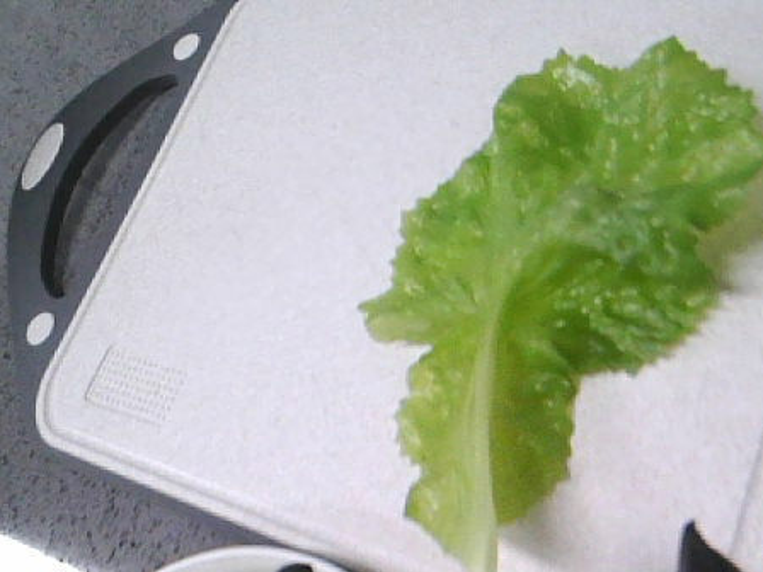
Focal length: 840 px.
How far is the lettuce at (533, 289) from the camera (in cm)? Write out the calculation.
Actual size ≈ 14.1 cm
Edges: (405, 451), (711, 68)
Apparent size = √((711 − 405)² + (451 − 68)²) = 490 px
Distance = focal length × actual size / apparent size = 840 × 14.1 / 490 = 24.2 cm
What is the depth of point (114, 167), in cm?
40.1
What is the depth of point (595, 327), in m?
0.242
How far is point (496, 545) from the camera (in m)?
0.209
